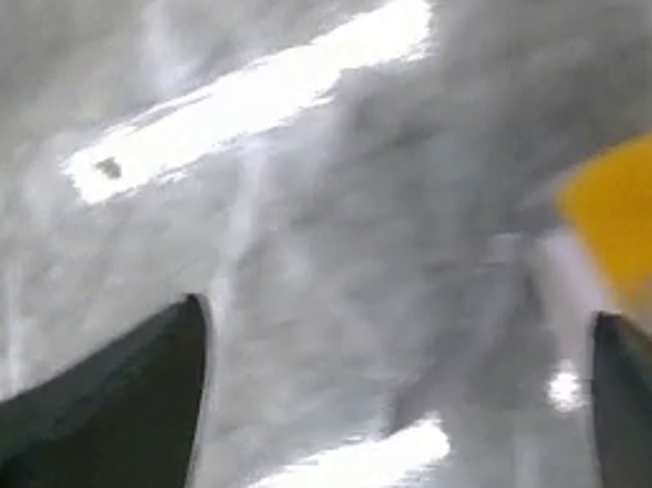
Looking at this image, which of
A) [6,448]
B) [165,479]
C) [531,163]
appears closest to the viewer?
[6,448]

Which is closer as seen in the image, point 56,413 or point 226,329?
point 56,413

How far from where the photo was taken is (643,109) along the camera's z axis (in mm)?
205

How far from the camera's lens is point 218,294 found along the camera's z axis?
0.751ft

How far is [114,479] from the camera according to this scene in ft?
0.377

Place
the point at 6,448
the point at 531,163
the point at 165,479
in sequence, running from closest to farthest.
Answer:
the point at 6,448, the point at 165,479, the point at 531,163

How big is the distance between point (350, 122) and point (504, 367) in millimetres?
65

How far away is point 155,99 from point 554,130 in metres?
0.087

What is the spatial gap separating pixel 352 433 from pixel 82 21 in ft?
0.361

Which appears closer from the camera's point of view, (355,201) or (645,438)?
(645,438)

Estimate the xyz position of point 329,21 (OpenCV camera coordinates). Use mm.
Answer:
(1, -48, 211)

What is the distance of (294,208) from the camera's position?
0.727 feet

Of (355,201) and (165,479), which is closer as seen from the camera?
(165,479)

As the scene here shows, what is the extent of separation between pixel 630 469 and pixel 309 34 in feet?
0.410

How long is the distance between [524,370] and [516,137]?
53mm

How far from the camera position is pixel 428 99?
8.33 inches

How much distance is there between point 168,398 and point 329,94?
9.8 centimetres

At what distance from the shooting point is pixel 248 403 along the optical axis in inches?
9.19

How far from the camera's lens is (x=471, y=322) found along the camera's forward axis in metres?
0.221

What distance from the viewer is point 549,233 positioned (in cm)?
21.4

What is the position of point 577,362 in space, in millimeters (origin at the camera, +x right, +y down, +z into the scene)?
(57, 27, 219)

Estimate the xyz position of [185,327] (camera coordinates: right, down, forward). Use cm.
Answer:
(-1.9, 1.2, 14.3)

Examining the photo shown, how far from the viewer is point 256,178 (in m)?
0.221
